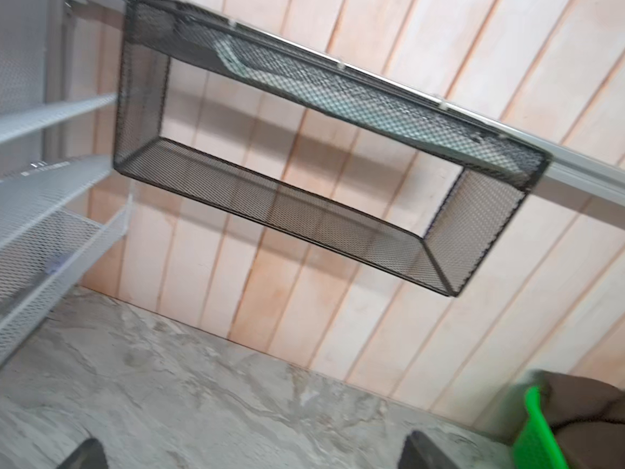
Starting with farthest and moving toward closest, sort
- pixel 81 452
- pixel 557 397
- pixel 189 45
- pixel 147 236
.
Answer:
pixel 557 397 → pixel 147 236 → pixel 189 45 → pixel 81 452

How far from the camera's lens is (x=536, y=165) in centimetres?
30.9

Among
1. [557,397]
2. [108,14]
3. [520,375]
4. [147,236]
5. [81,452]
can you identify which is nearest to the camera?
[81,452]

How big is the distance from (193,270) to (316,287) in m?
0.179

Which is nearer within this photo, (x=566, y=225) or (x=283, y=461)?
(x=283, y=461)

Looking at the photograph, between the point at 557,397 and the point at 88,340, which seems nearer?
the point at 88,340

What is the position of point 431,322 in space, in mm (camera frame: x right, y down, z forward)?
(165, 121, 557)

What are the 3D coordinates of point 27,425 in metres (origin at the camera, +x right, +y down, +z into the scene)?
(-0.296, 0.186, 0.328)

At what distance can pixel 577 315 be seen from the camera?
0.559 meters

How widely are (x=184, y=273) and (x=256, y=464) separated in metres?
0.253

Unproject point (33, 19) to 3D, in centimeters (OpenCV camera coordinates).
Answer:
(-27.9, -20.1, 32.9)

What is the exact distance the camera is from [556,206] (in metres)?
0.494

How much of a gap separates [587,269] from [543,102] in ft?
0.739

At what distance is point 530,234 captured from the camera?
20.00 inches

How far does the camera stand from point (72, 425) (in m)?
0.348

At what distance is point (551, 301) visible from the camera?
21.58 inches

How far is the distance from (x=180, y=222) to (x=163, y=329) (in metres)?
0.150

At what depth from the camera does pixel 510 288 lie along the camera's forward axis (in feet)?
1.769

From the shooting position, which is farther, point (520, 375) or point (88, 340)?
point (520, 375)

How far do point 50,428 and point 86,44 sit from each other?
39.4 centimetres

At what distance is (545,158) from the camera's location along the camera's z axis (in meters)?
0.306

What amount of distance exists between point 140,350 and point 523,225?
0.514 m

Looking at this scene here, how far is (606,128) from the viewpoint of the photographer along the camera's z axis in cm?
44.7
